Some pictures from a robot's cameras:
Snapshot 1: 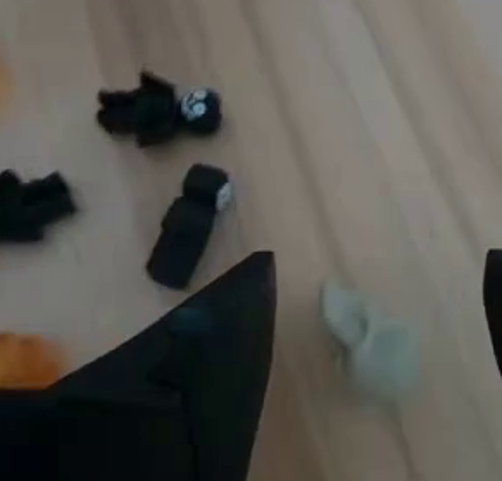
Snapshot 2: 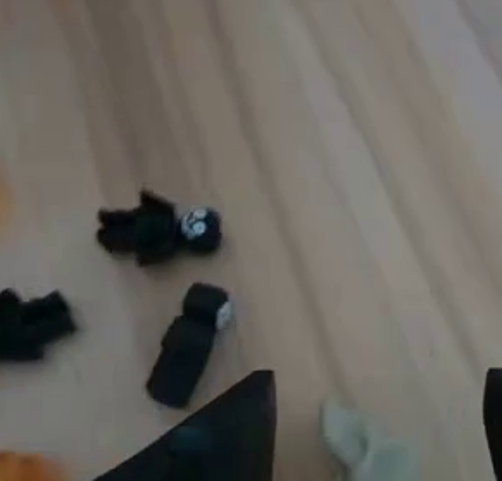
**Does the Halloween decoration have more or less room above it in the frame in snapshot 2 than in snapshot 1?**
more

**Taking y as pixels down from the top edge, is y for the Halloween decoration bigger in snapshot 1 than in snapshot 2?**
no

